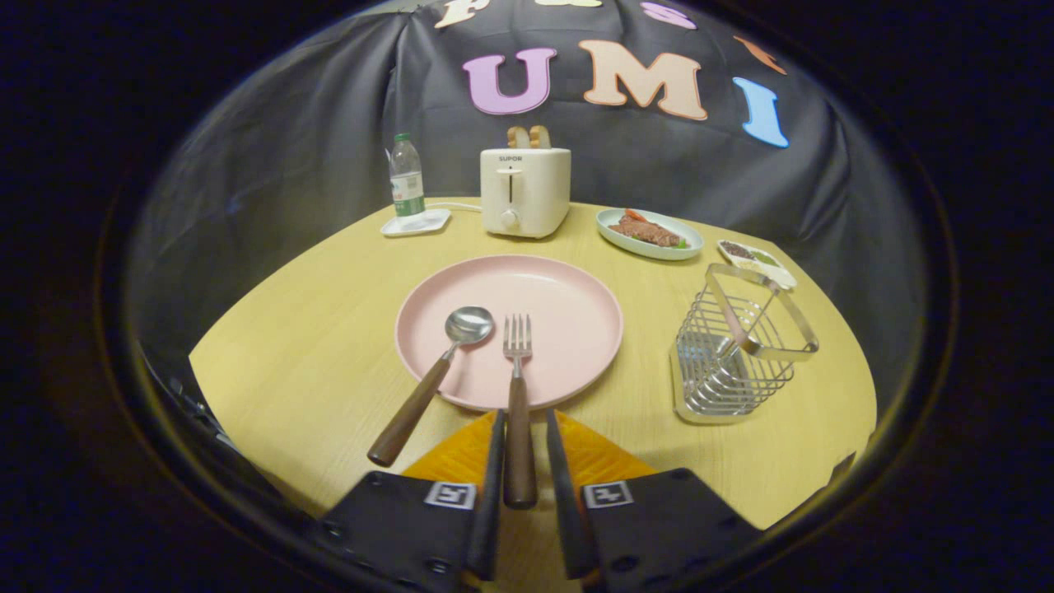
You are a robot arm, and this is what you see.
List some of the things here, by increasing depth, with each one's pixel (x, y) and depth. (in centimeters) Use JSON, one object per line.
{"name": "fork with brown handle", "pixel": [520, 487], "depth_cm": 8.3}
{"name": "pink plate", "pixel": [577, 324], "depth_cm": 25.9}
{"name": "white toaster", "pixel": [525, 192], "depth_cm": 37.7}
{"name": "cooked meat", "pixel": [647, 231], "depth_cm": 39.1}
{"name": "bread slice", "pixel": [539, 137], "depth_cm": 39.4}
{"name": "bread slice", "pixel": [518, 137], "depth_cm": 40.1}
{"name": "green plastic bottle", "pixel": [407, 184], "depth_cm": 42.2}
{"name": "white divided dish", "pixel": [606, 218], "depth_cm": 50.0}
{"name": "white divided dish", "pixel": [432, 220], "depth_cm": 53.4}

